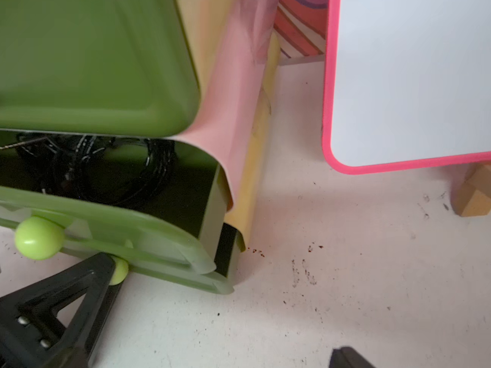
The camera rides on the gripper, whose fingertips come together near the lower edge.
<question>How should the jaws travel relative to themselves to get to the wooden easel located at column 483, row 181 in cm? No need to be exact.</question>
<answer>right 18, up 3, forward 10</answer>
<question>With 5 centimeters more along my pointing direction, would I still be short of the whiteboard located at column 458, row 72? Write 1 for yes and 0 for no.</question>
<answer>1</answer>
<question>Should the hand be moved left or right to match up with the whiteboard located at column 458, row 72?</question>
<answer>right</answer>
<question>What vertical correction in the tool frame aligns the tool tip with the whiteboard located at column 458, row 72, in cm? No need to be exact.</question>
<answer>up 9</answer>
